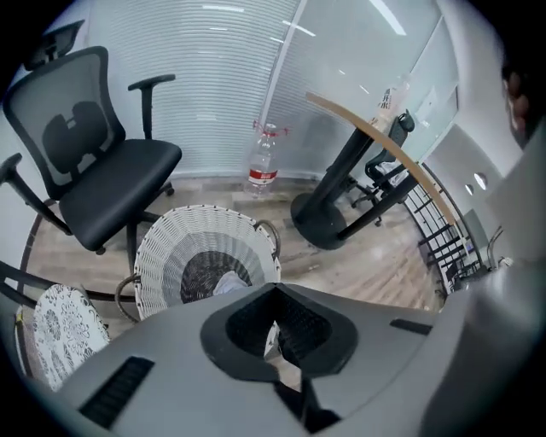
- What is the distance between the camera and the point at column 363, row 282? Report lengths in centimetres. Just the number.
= 89.7
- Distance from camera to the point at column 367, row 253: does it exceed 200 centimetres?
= no
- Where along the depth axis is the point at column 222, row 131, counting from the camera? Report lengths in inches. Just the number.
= 29.2
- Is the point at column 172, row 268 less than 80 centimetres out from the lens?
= yes
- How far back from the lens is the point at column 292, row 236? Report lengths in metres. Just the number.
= 0.933
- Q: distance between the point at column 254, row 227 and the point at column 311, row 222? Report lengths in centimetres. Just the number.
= 73.8
